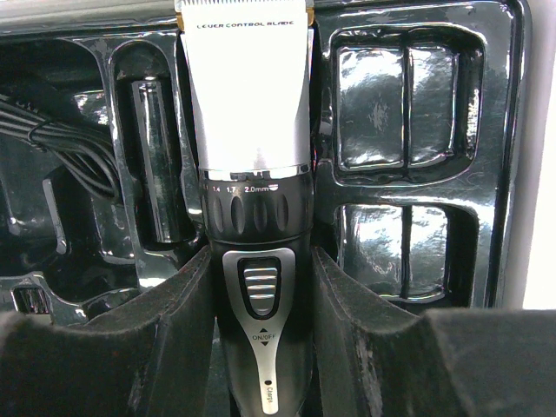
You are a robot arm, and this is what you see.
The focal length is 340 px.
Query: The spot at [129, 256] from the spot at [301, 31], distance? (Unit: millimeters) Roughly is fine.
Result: around 137 millimeters
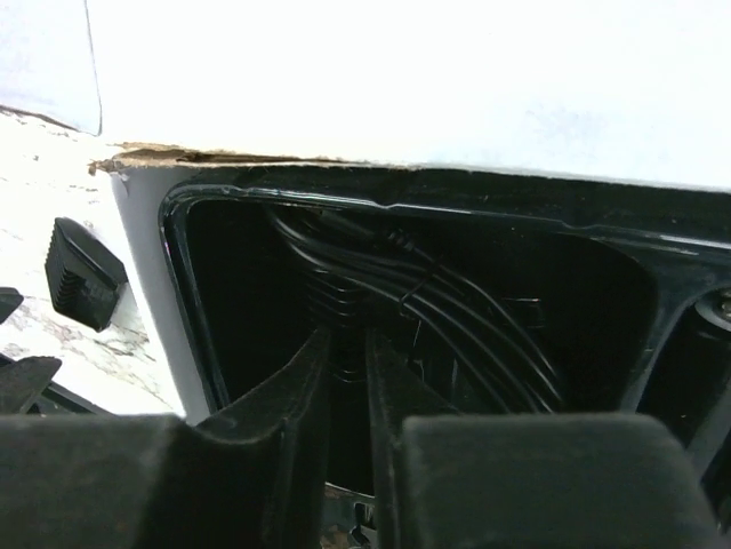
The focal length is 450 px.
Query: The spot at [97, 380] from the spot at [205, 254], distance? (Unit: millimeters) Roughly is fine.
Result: around 223 millimeters
